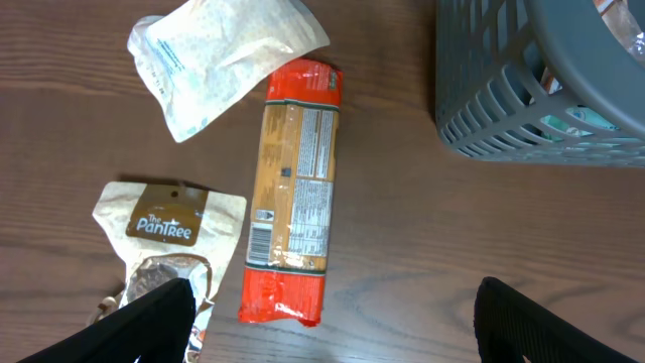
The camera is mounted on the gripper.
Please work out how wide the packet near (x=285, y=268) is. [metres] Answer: The real width of the packet near (x=285, y=268) is roughly 0.082 m.
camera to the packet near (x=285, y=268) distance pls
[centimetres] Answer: The packet near (x=285, y=268) sits 34.3 cm from the camera.
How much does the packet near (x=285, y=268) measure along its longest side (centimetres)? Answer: Along its longest axis, the packet near (x=285, y=268) measures 27.7 cm.
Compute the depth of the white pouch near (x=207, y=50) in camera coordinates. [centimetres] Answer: Measured from the camera, the white pouch near (x=207, y=50) is 35.9 cm away.
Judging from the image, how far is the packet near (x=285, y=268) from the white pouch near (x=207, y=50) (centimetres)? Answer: The vector from the packet near (x=285, y=268) to the white pouch near (x=207, y=50) has a length of 25.2 cm.
